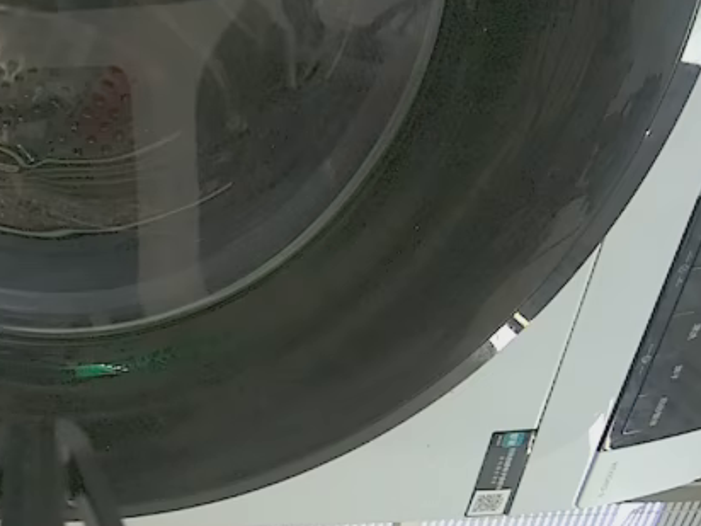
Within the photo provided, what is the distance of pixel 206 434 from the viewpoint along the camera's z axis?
41.0 cm

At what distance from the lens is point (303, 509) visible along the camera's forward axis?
44.6 centimetres

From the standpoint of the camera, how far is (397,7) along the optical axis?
14.33 inches

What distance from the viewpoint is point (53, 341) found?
408 mm

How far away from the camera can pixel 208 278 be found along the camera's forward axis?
1.363 ft

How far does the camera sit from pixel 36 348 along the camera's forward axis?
40.6cm

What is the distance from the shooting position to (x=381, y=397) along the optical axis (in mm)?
401
